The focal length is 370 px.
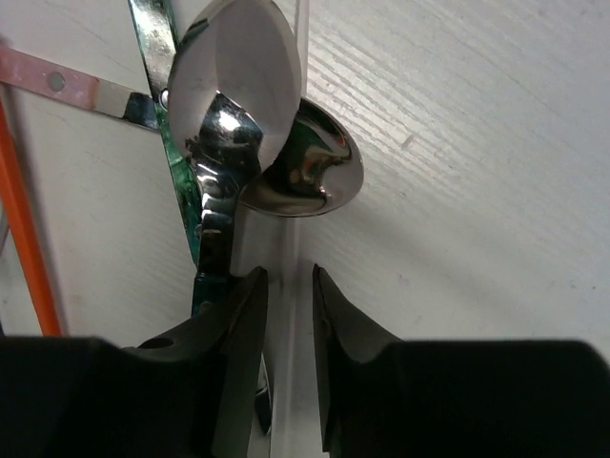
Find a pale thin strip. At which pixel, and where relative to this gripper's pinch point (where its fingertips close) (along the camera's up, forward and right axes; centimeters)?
[286,382], offset (-4.8, 1.3, -0.2)

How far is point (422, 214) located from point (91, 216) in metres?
0.13

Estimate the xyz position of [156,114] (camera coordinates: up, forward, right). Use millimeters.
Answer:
(41, 127, -51)

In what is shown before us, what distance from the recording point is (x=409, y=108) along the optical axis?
0.14 m

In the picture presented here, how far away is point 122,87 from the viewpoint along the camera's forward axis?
131 mm

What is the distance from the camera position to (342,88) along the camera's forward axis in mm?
137

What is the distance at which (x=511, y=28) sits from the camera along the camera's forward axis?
133mm

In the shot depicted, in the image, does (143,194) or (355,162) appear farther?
(143,194)

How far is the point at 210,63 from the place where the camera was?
0.11 m

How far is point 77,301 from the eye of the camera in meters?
0.15

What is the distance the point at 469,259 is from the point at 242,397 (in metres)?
0.10

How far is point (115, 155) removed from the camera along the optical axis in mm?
141

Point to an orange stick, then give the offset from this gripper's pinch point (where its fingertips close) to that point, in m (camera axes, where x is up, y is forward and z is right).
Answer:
(24, 219), offset (0.022, -0.011, -0.099)

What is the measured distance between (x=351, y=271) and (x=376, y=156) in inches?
1.83

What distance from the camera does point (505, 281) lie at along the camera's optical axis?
0.502 ft

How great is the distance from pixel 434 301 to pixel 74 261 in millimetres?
148

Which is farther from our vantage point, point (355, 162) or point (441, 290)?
point (441, 290)

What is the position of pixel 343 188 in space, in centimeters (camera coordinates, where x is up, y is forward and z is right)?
(1.5, 12.2, 1.2)

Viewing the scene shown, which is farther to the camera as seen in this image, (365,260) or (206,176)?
(365,260)
